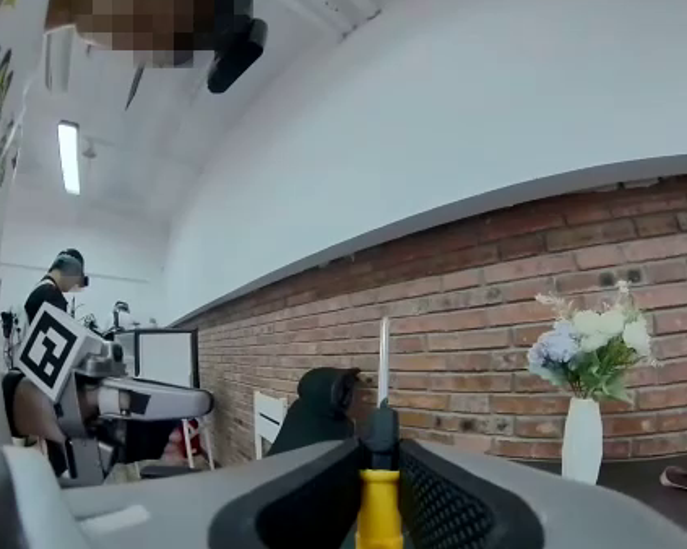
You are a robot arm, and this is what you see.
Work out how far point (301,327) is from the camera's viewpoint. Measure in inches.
42.8 inches
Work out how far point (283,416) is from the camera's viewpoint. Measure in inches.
38.9 inches
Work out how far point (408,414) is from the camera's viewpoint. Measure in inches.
25.6 inches
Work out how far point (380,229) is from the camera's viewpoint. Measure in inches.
28.5 inches
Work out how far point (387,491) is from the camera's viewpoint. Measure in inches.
3.2 inches
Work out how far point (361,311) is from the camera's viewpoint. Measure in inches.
34.0 inches
